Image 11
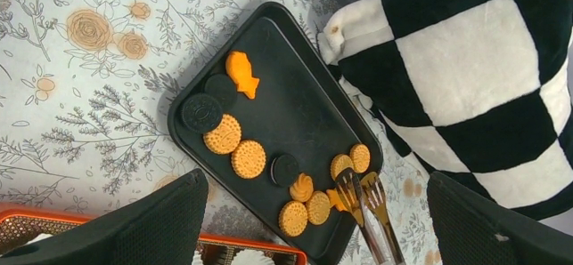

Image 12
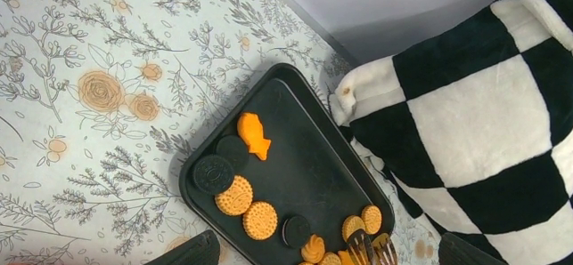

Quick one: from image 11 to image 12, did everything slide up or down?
down

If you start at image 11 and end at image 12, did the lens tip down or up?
up

